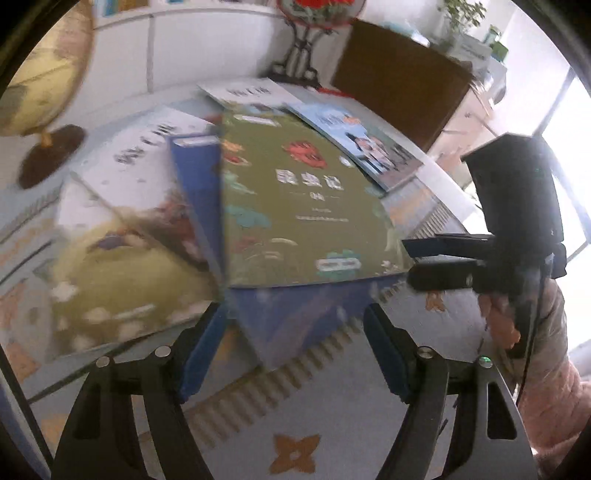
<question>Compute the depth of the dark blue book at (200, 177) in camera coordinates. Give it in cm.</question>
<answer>17.7 cm</answer>
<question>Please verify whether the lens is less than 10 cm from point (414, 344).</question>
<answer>yes</answer>
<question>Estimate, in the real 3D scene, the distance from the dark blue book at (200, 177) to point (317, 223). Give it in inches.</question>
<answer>4.2 in</answer>
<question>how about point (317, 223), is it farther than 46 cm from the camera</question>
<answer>no</answer>
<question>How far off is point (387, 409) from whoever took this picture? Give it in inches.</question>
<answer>5.3 in</answer>
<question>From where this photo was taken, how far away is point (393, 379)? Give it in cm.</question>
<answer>6.9 cm</answer>
